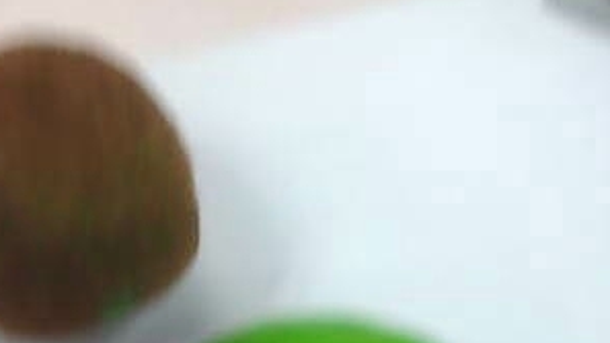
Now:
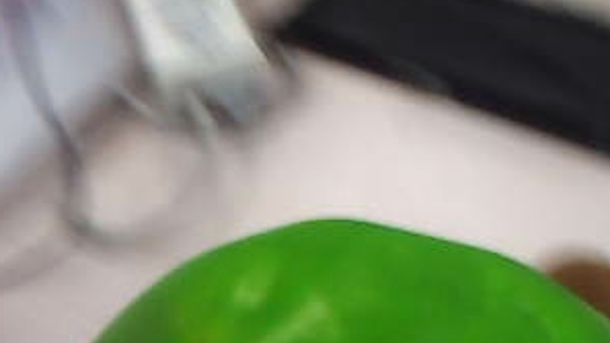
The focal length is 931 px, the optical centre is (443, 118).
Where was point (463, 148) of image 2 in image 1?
out of view
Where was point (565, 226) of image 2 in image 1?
[83, 13]
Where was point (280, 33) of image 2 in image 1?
out of view
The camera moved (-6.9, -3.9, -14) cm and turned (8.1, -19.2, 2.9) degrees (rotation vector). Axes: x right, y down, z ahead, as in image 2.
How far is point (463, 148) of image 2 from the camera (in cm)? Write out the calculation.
Same point in image 1: out of view, so can't triangulate
Depth ≈ 49.5 cm
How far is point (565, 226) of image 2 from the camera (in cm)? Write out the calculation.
Same point in image 1: (83, 13)
Lens distortion: small
With the camera's turn undone = (83, 13) rotated by (-8.1, 19.2, -2.9) degrees = (411, 158)
Shift in x = 411 − 565 = -154 px
Pixels from centre = 411 − 443 = -32 px
Depth = (focal length × move right − pixels from centre × move ahead) ÷ shift = (931 × (-6.9) − (-32) × (-14)) ÷ (-154) = (-6423.9 − 448) ÷ (-154) = -6871.9 ÷ (-154) = 44.6 cm
